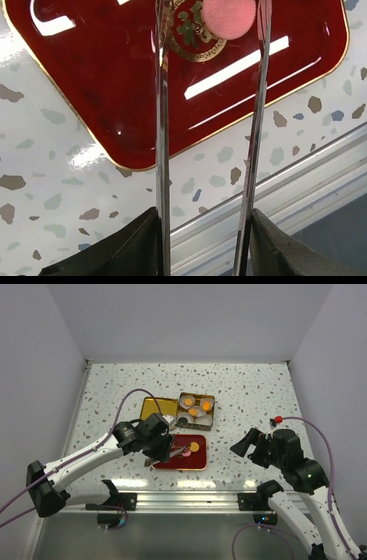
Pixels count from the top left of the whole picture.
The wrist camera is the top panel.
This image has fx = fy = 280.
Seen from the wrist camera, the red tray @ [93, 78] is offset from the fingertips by 95 mm to the left.
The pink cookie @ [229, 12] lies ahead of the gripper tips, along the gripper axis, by 162 mm.
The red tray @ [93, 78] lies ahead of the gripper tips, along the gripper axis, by 127 mm.
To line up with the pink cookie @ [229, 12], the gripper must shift right.
